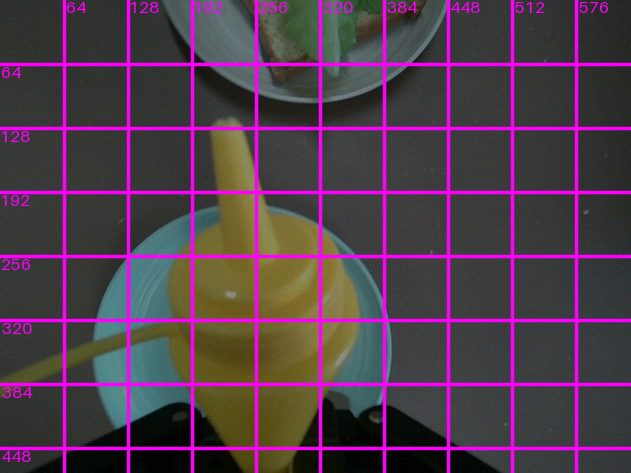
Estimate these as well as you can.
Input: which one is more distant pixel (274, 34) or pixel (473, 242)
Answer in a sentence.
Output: That's pixel (473, 242).
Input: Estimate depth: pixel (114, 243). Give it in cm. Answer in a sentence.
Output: That's 26.9 cm.
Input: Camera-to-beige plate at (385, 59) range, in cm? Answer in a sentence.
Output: That's 26.3 cm.
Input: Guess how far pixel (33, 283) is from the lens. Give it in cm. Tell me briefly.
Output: Somewhere near 26.7 cm.
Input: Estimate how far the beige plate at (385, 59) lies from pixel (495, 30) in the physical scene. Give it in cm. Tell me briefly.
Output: About 9.1 cm apart.
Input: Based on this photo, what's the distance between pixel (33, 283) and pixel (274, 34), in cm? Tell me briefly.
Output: About 24.0 cm.
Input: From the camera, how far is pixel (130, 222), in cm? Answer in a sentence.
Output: The depth is 26.8 cm.
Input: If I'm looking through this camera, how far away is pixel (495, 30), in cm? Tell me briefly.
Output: About 27.8 cm.
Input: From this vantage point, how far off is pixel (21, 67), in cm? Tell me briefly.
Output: Close to 25.9 cm.
